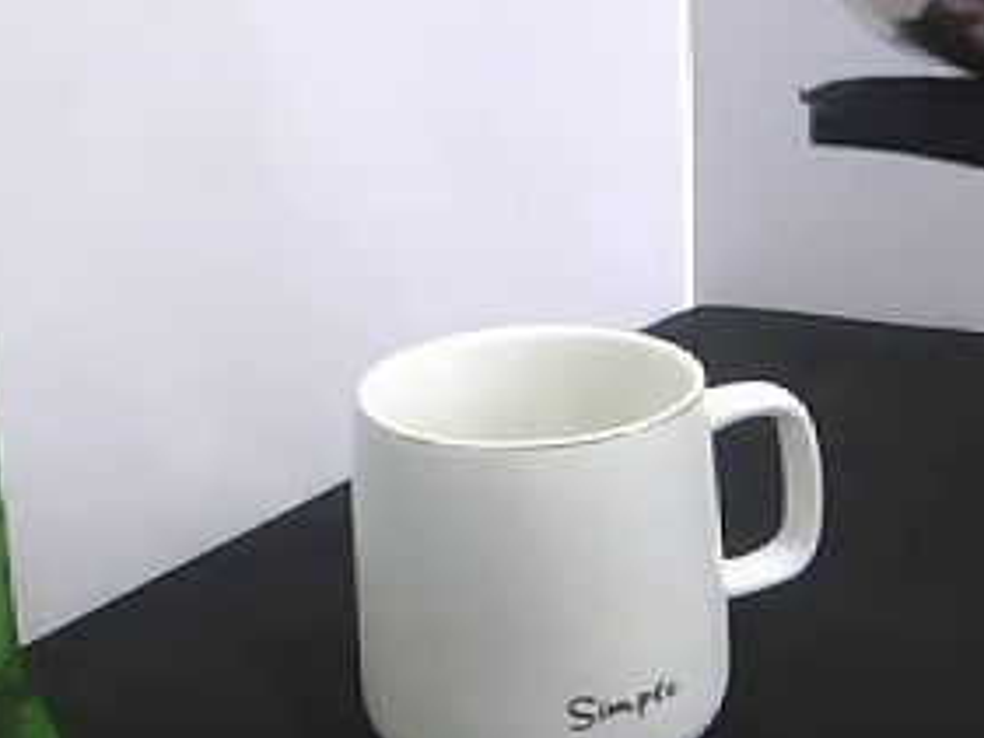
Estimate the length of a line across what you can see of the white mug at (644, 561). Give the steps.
Real span ~ 12.4 cm
Endpoints: (351, 561), (810, 561)
Span in pixels = 810 - 351 = 459 px
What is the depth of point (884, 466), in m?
0.584
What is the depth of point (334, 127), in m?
0.558
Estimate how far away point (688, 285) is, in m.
0.777
